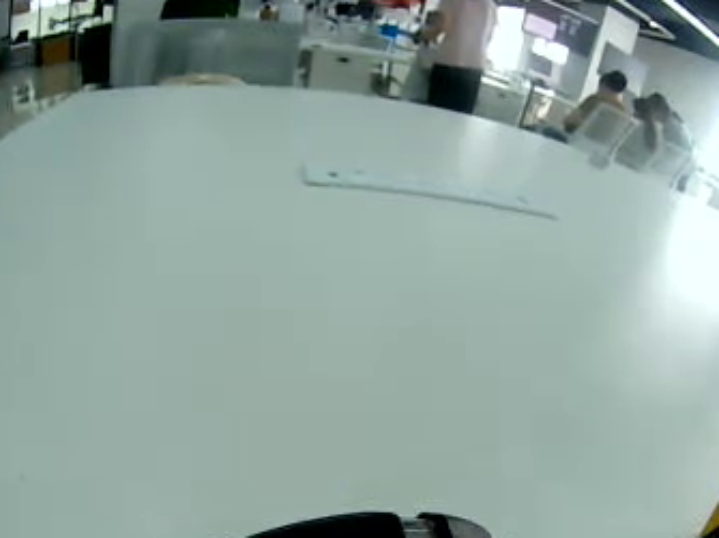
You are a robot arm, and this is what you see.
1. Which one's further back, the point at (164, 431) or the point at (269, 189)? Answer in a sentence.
Checking the point at (164, 431) against the point at (269, 189), the farther from the camera turns out to be the point at (269, 189).
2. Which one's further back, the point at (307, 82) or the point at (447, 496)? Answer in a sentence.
Checking the point at (307, 82) against the point at (447, 496), the farther from the camera turns out to be the point at (307, 82).
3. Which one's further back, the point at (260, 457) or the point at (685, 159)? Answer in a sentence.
Checking the point at (260, 457) against the point at (685, 159), the farther from the camera turns out to be the point at (685, 159).
